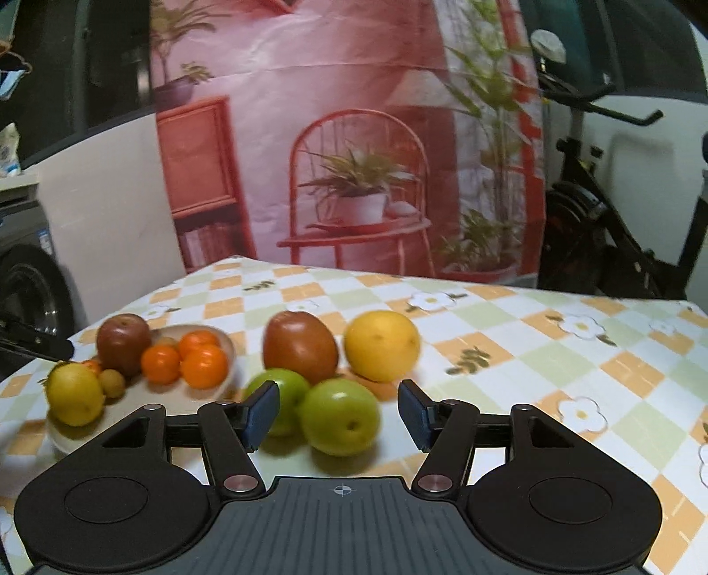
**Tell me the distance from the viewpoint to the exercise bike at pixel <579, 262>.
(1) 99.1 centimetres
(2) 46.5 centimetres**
(1)

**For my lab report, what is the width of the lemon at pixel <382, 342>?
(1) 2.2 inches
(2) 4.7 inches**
(1)

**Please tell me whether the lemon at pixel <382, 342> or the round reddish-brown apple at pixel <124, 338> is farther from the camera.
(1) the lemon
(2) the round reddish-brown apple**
(2)

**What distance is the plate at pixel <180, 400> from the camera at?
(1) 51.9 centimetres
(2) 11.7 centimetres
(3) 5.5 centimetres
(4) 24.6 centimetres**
(4)

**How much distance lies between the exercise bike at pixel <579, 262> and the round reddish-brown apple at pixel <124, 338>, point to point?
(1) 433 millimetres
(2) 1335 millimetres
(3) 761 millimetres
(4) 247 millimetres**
(2)

